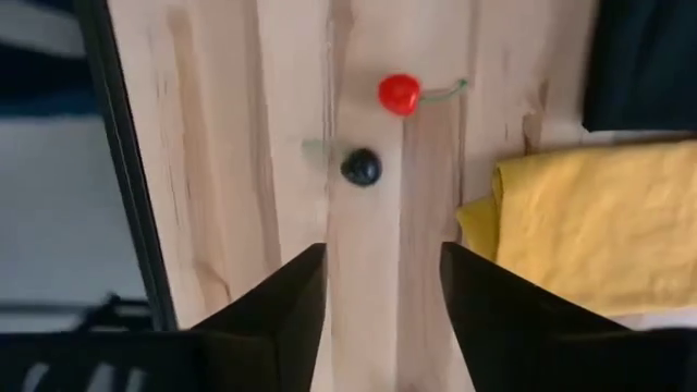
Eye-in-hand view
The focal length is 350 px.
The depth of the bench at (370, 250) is 26 cm.
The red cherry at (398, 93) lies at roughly 20 cm from the camera.
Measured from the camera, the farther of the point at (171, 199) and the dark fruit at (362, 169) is the point at (171, 199).
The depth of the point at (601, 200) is 22 cm.
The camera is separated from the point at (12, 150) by 93 cm.
